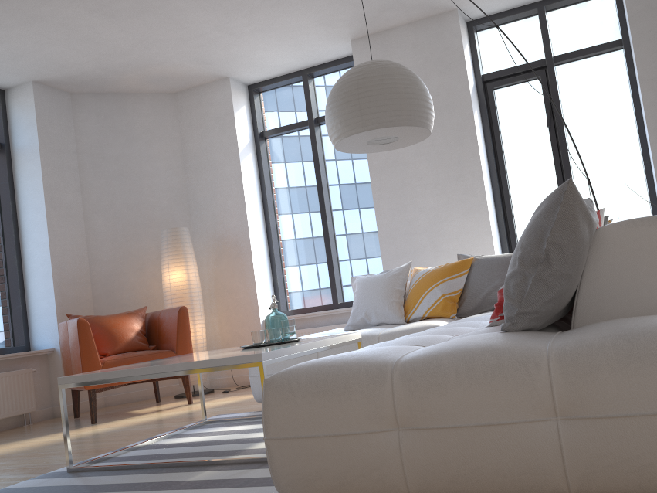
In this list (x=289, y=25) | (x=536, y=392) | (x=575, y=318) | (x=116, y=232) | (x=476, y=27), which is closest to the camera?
(x=536, y=392)

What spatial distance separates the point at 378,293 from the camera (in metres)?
4.81

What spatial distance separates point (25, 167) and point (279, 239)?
2430mm

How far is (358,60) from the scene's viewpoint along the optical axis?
20.4 feet

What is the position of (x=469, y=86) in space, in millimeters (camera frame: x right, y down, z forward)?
(1205, -1365, 5820)

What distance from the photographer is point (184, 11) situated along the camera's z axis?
5.31 meters

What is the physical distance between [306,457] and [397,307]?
288cm

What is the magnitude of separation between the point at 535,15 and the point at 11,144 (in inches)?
191

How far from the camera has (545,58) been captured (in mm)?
5878

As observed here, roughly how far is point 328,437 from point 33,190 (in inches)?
204

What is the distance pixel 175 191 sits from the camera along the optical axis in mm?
6907

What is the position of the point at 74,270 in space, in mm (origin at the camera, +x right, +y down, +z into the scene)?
(-2321, 224, 6351)

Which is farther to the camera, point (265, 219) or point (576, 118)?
point (265, 219)

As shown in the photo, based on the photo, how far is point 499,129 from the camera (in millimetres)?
6135

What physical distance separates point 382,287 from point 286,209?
95.0 inches

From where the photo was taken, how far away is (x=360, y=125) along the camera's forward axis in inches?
138

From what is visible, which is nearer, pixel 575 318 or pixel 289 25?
pixel 575 318

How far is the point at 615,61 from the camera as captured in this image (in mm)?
5759

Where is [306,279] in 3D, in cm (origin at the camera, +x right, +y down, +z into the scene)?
(-22, 33, 689)

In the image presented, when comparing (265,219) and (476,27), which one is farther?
(265,219)

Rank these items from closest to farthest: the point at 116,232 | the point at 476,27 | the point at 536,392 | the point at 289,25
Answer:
the point at 536,392 → the point at 289,25 → the point at 476,27 → the point at 116,232

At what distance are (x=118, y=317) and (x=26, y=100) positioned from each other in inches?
87.2

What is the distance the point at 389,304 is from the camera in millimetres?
4734
